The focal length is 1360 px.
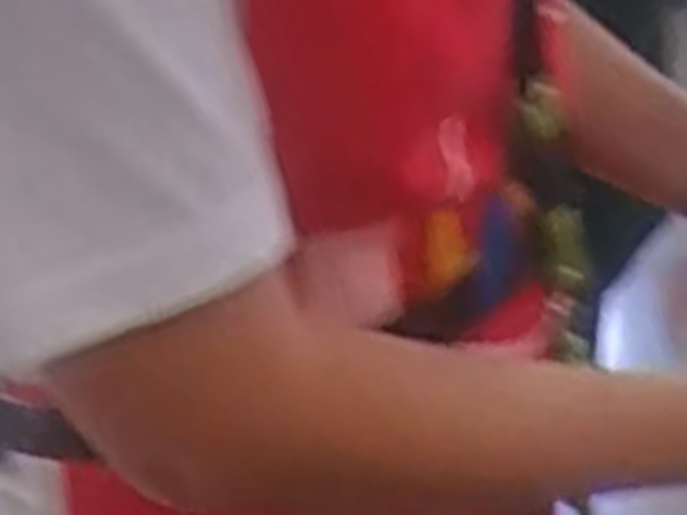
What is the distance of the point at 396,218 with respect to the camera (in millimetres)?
501

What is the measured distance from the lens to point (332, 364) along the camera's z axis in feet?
1.534

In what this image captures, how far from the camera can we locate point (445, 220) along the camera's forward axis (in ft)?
1.655

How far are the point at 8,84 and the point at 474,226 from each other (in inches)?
6.92

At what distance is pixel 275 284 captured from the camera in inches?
17.00

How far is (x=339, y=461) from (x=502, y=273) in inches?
4.47

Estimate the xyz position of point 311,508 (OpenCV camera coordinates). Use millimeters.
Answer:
(-11, 90, 491)

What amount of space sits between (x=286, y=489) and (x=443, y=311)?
0.100 meters

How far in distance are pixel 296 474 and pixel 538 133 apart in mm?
160

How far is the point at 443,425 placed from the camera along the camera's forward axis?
18.96 inches

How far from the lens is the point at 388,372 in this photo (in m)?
0.474

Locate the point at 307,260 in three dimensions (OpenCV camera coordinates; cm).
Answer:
(-1.3, 0.1, 50.5)

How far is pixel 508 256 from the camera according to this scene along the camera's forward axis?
0.543m

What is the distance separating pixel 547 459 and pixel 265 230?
5.99 inches

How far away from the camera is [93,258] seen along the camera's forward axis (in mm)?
394

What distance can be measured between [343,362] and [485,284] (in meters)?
0.097

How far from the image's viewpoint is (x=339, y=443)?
0.478 metres

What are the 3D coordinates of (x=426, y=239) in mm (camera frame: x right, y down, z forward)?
(31, -7, 505)
